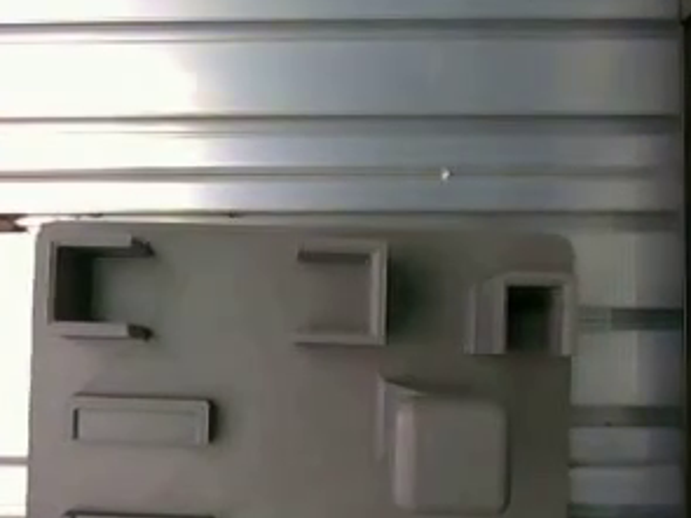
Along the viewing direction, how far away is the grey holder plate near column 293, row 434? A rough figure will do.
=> It's roughly 0.37 meters from the lens.
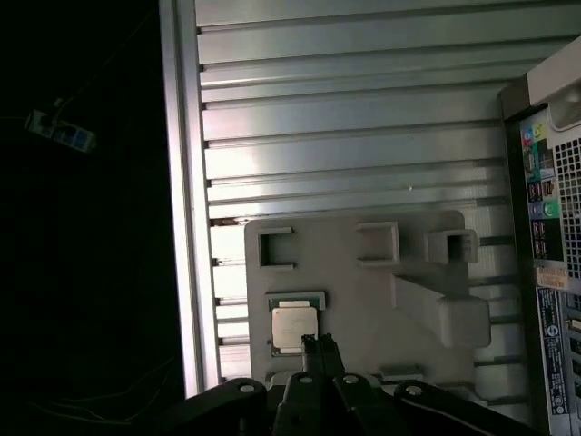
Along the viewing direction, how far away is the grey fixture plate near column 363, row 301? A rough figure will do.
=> It's roughly 0.35 meters from the lens.
